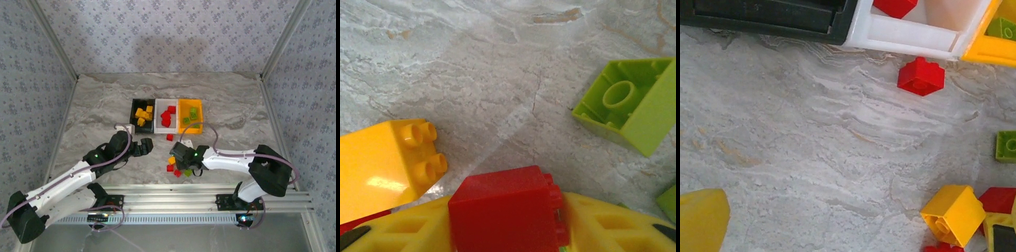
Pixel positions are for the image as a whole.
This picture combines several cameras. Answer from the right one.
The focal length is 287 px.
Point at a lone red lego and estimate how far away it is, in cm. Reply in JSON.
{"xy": [921, 76], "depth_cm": 25.2}
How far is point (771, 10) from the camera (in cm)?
19.6
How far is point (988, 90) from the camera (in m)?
0.33
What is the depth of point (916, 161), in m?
0.27
